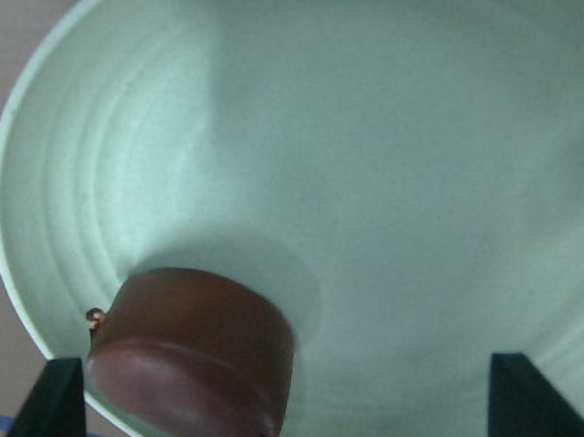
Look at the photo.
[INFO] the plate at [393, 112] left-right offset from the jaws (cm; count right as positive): 3.0
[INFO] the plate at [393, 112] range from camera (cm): 17.3
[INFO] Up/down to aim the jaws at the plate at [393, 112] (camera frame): up
